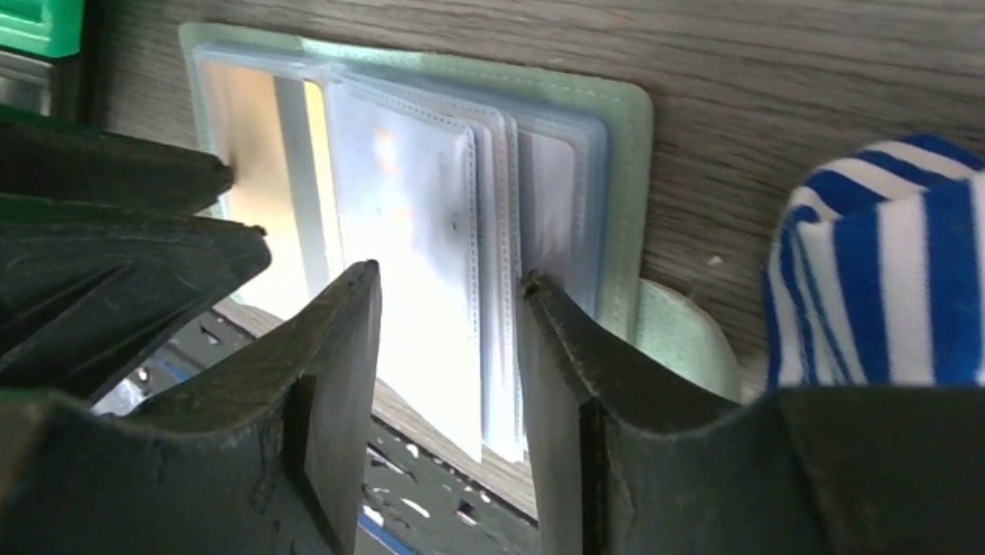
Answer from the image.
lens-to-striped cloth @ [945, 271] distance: 7.5 cm
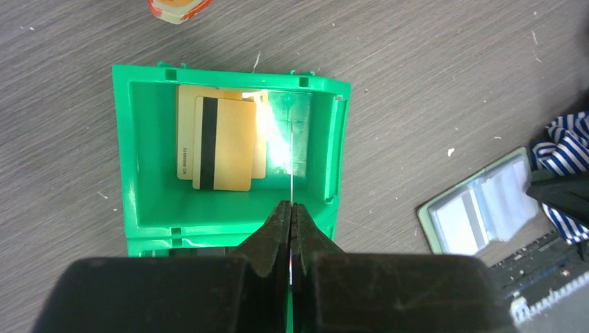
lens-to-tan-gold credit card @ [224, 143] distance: 27.7 cm
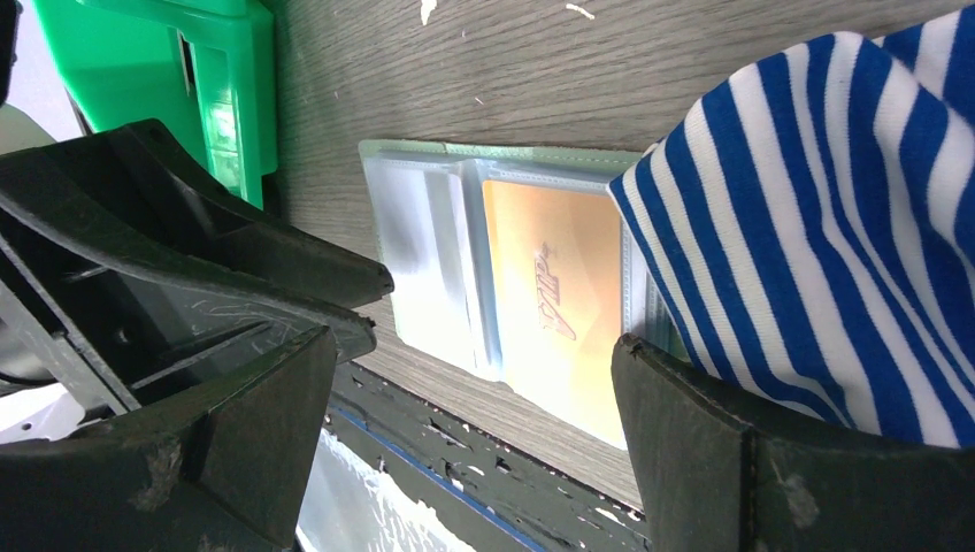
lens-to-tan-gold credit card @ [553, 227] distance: 15.1 cm
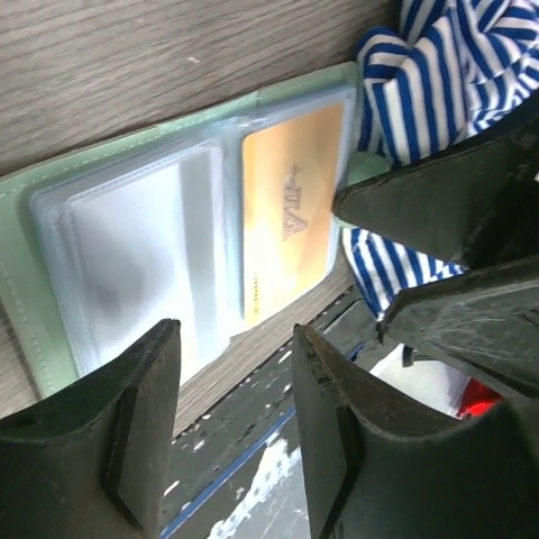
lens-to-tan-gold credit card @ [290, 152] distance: 17.8 cm
